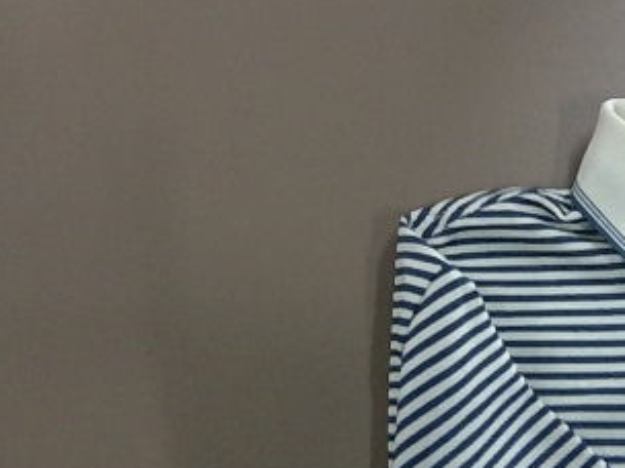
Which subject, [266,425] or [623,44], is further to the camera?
[623,44]

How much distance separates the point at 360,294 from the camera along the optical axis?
0.38 metres

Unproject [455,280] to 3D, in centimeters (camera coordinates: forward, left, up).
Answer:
(37.0, -5.6, -1.8)

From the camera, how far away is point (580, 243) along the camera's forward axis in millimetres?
373

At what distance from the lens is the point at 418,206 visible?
39.0 centimetres

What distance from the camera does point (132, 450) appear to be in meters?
0.37

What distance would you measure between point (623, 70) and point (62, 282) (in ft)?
0.82

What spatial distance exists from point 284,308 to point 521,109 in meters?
0.13

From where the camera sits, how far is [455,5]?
0.42 m

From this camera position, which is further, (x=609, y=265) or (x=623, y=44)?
(x=623, y=44)

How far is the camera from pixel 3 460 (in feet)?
1.21

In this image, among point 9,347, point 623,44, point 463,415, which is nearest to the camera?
point 463,415

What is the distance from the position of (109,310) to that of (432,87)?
160 mm

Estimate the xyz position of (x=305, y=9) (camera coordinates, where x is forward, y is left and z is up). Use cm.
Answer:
(42.1, 0.3, 9.9)

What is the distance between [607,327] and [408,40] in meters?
0.15

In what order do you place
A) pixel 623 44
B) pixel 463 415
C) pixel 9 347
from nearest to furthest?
pixel 463 415, pixel 9 347, pixel 623 44

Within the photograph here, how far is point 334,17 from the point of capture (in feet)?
1.37

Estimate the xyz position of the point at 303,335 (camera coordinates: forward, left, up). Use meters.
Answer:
(0.376, 0.003, -0.039)

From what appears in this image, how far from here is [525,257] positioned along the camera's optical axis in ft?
1.24

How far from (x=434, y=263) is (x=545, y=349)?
55mm

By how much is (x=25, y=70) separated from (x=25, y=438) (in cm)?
15.4

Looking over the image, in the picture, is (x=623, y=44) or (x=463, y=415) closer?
(x=463, y=415)

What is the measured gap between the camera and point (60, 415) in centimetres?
37.3
